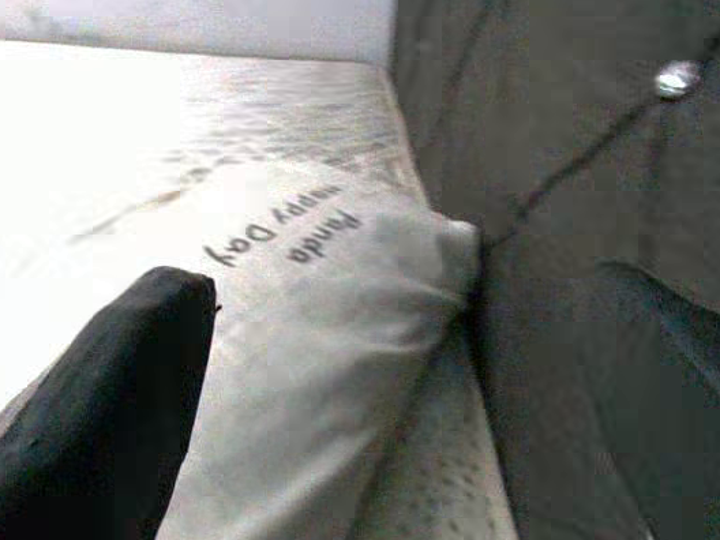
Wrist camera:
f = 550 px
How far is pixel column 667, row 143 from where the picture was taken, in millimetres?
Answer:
~255 mm
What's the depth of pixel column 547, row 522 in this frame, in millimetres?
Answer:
~356 mm
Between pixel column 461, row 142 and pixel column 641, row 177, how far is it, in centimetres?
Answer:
~34 cm
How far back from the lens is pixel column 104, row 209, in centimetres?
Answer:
~72 cm
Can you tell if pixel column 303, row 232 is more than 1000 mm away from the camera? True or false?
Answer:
false
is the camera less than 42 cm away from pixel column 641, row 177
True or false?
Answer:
true
